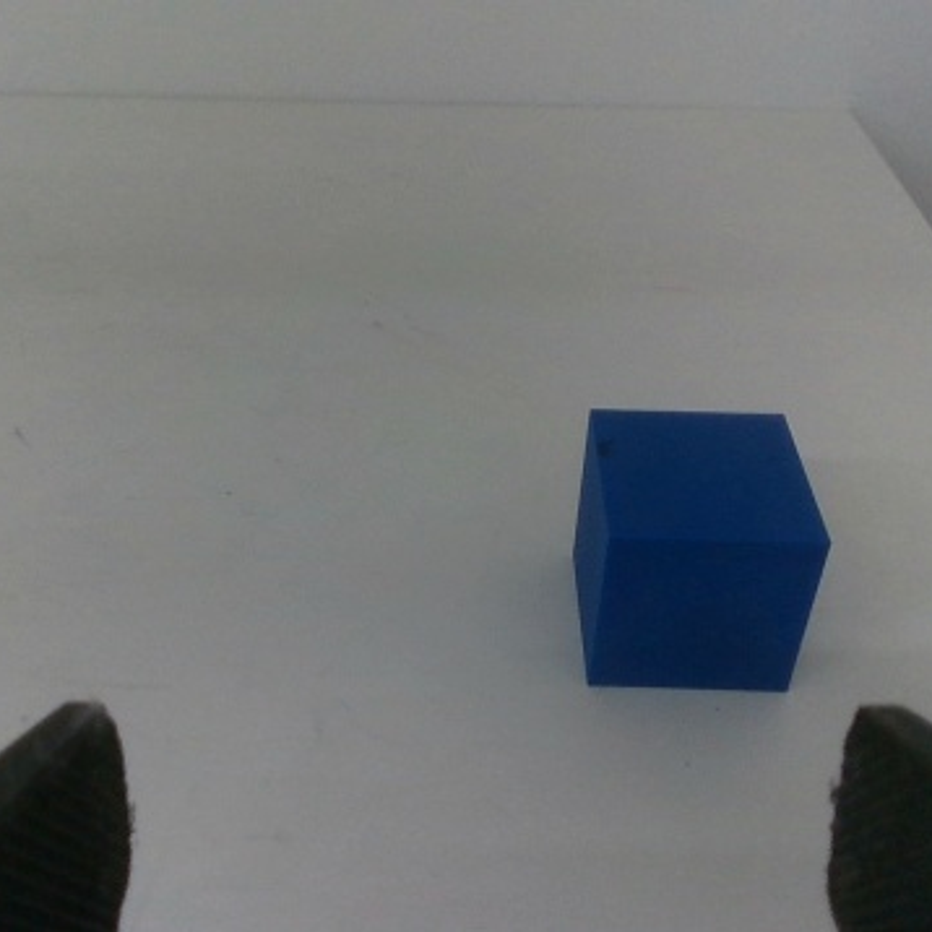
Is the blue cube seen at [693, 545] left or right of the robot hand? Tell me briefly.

Horizontally, the blue cube seen at [693, 545] is offset from the gripper to the right.

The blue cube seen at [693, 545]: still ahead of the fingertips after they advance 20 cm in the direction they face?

no

